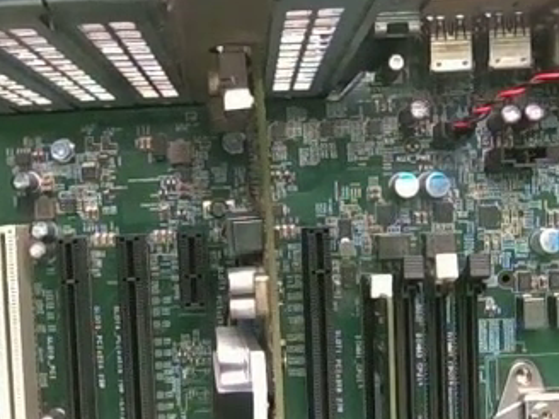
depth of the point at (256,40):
15.2 cm
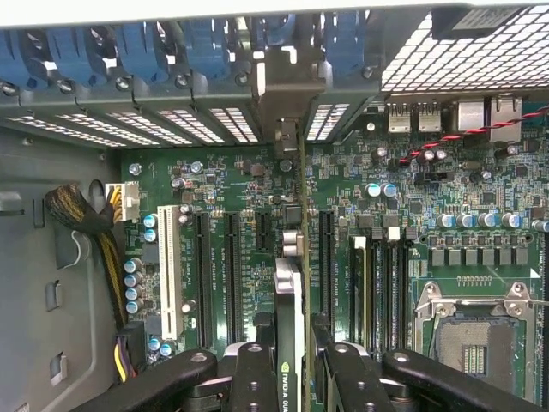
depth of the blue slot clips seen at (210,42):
9.8 cm
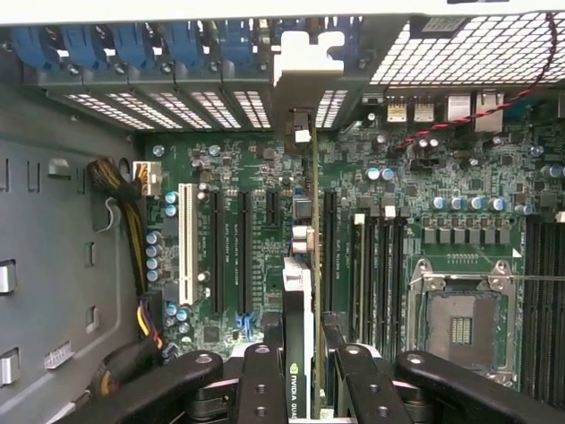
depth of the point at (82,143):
19.7 cm
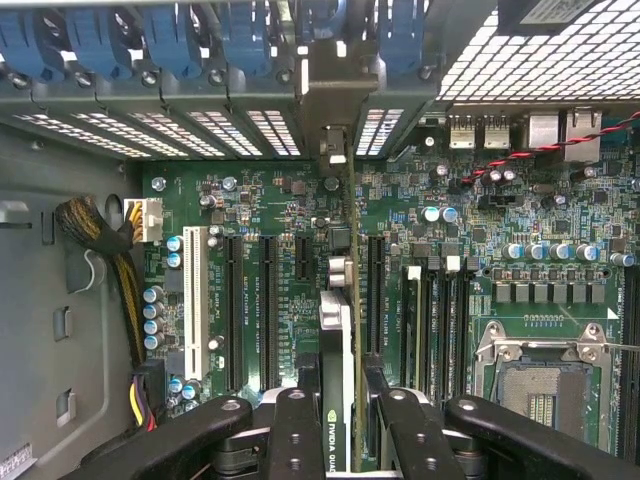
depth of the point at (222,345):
23.0 cm
